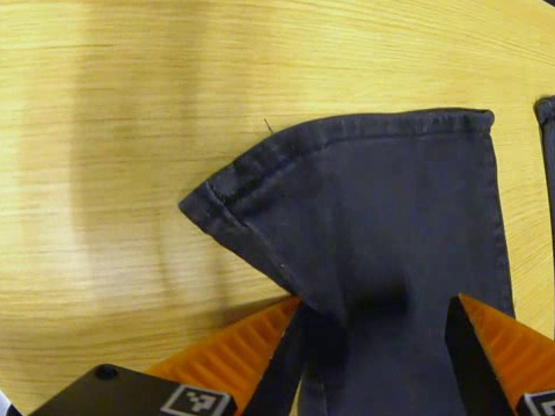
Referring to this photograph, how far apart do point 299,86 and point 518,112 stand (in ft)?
0.572

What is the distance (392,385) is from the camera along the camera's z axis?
15.6cm

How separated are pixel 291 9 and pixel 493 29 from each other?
0.167 m

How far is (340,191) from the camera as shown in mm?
151

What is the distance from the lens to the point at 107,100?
12.2 centimetres

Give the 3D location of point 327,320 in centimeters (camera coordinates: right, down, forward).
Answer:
(1.8, 5.3, 14.8)

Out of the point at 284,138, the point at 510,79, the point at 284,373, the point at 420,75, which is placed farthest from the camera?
the point at 510,79

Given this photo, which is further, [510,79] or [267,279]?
[510,79]

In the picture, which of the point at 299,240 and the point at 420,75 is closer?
the point at 299,240

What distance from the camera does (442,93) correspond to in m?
0.183

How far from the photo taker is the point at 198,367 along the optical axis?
0.100m

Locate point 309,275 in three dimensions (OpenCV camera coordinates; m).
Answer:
(0.012, 0.030, 0.146)

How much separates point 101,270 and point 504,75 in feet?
0.892

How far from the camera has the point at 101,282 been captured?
0.122 m

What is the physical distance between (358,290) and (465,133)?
4.59 inches

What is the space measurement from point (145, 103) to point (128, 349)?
101 mm

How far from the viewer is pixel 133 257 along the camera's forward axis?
0.415 ft

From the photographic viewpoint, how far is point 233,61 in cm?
14.0

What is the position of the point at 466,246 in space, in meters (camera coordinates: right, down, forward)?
(0.099, 0.026, 0.180)

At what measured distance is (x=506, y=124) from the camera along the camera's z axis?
0.679 ft

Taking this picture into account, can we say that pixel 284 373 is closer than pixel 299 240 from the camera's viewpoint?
Yes

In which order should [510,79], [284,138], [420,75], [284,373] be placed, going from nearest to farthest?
[284,373]
[284,138]
[420,75]
[510,79]

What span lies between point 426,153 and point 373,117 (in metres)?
0.038
